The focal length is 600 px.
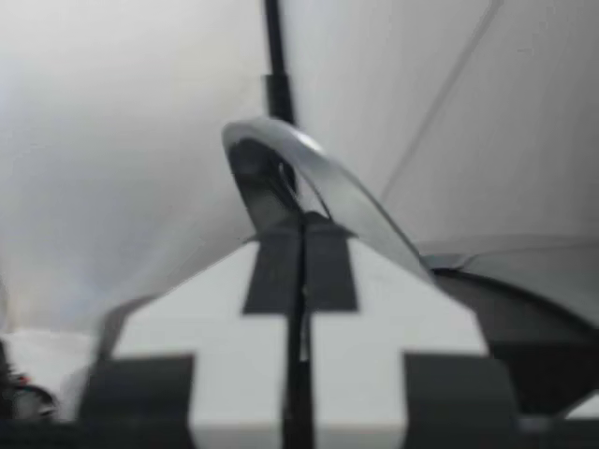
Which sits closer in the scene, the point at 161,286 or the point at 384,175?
the point at 384,175

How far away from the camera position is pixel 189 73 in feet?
2.458

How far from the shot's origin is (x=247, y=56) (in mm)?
734

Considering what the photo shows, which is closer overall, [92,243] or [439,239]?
[439,239]

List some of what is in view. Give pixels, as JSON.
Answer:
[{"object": "silver lid handle", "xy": [314, 182]}]

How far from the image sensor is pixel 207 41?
0.733 metres

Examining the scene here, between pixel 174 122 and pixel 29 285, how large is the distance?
0.337m

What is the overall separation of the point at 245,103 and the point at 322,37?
0.526 feet

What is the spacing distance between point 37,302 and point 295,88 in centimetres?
49.8

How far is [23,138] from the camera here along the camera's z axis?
2.619 ft

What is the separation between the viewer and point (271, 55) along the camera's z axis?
724 mm

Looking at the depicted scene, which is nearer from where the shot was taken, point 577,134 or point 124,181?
point 577,134

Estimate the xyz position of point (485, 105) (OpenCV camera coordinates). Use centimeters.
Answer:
(13.9, -9.5, 44.0)

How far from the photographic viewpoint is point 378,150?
58.2cm

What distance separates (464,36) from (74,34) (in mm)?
515

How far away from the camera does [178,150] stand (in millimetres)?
785

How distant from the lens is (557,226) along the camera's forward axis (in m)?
0.403

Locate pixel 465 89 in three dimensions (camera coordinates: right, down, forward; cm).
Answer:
(12.9, -11.0, 45.5)
